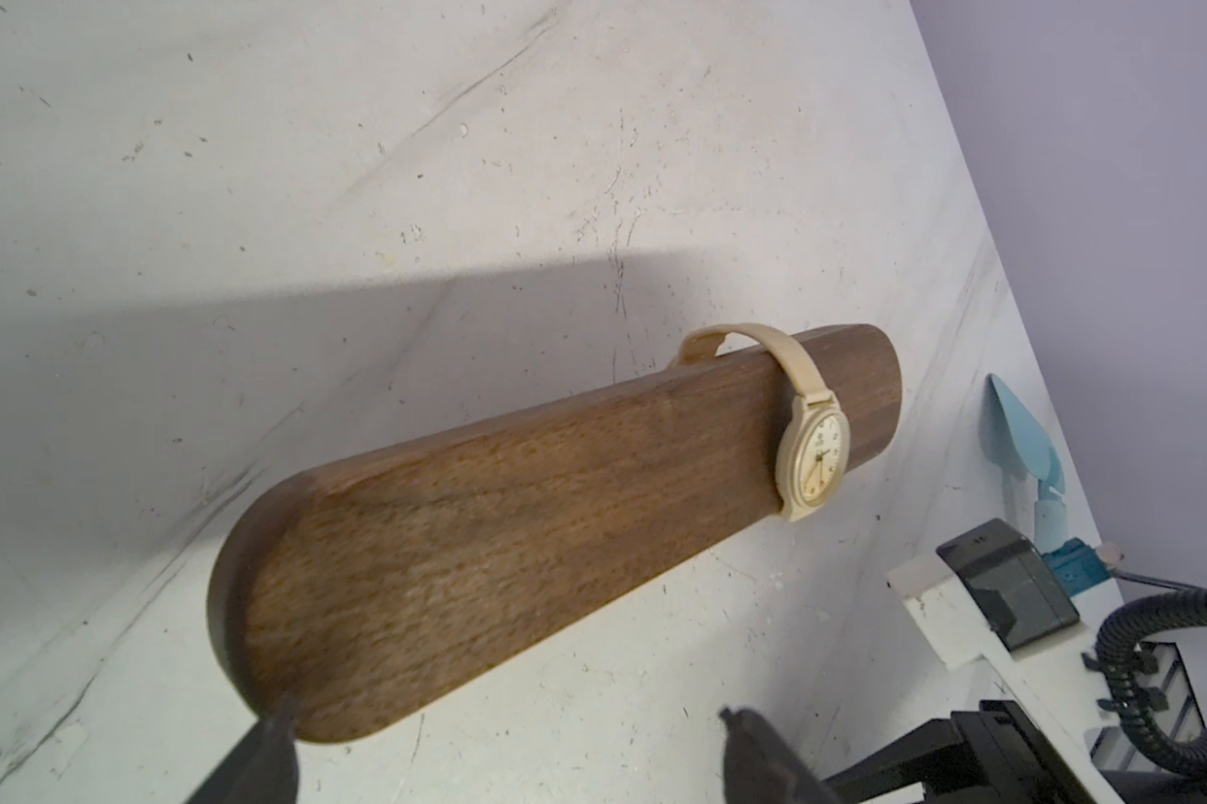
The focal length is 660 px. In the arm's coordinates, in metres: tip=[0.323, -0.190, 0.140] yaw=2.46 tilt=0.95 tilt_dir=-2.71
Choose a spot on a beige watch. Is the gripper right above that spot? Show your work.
Beige watch: pixel (810, 459)
Going straight down, the gripper lands at: (403, 717)
Error right in the picture ≈ 0.128 m
Error up in the picture ≈ 0.063 m
Picture right, in the arm's axes = (cos(yaw), sin(yaw)) = (cos(2.46), sin(2.46)) = (-0.777, 0.630)
Picture up, in the arm's axes = (-sin(yaw), cos(yaw)) = (-0.630, -0.777)
Move = error right × picture right + error up × picture up = 0.128 × (-0.777, 0.630) + 0.063 × (-0.630, -0.777) = (-0.139, 0.032) m
Goal = tip + move = (0.323, -0.190) + (-0.139, 0.032) = (0.184, -0.158) m
Length of the move = √((-0.139)² + 0.032²) = 0.143 m
Lined up (within 0.02 m)? 0.143 ≥ 0.02, so no
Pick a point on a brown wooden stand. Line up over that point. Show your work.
Brown wooden stand: pixel (511, 529)
Going straight down, the gripper lands at: (403, 717)
Error right in the picture ≈ 0.021 m
Error up in the picture ≈ 0.035 m
Picture right, in the arm's axes = (cos(yaw), sin(yaw)) = (cos(2.46), sin(2.46)) = (-0.777, 0.630)
Picture up, in the arm's axes = (-sin(yaw), cos(yaw)) = (-0.630, -0.777)
Move = error right × picture right + error up × picture up = 0.021 × (-0.777, 0.630) + 0.035 × (-0.630, -0.777) = (-0.038, -0.014) m
Goal = tip + move = (0.323, -0.190) + (-0.038, -0.014) = (0.285, -0.204) m
Length of the move = √((-0.038)² + (-0.014)²) = 0.040 m
Lined up to begin with (within 0.02 m)? 0.040 ≥ 0.02, so no
